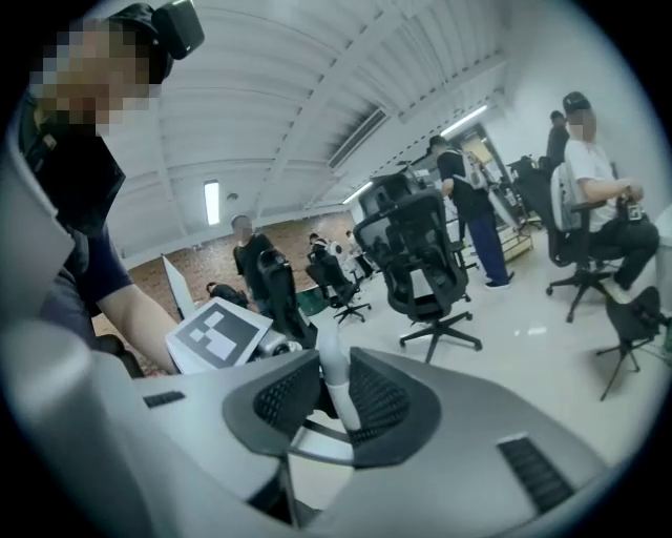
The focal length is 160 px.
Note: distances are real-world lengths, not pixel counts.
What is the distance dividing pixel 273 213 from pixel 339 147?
7.674ft

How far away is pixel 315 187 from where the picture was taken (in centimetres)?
388.6

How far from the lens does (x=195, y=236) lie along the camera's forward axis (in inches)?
107.99

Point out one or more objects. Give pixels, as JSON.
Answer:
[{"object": "thin handle", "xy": [328, 358]}]

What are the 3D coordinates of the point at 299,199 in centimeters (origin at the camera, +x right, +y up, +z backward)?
(-97.1, 190.1, -415.1)

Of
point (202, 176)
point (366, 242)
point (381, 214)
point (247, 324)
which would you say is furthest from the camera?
point (202, 176)

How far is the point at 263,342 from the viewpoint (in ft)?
0.393

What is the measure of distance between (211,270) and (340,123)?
3.688 m

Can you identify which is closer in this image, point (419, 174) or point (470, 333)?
point (470, 333)

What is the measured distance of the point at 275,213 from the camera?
3.991m

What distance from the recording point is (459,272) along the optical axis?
2.525 feet

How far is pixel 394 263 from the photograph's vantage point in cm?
93.2

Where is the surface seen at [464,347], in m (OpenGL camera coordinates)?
(0.951, -0.584, -0.899)

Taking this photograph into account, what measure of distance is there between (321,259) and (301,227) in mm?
2719

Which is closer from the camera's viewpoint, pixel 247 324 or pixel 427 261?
pixel 247 324

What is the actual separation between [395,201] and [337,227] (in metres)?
4.580

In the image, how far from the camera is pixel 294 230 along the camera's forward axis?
4274 mm

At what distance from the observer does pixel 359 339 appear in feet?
5.728
